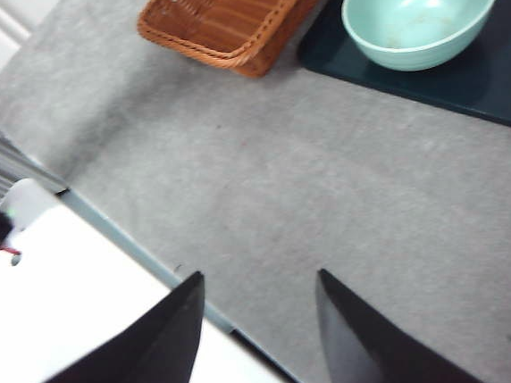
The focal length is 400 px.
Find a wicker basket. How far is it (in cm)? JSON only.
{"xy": [234, 22], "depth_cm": 49.3}
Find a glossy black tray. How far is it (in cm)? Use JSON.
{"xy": [488, 83], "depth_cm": 33.6}
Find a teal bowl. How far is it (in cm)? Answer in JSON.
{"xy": [410, 22], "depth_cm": 38.9}
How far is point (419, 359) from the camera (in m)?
0.074
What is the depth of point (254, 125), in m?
0.421
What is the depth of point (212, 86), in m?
0.471
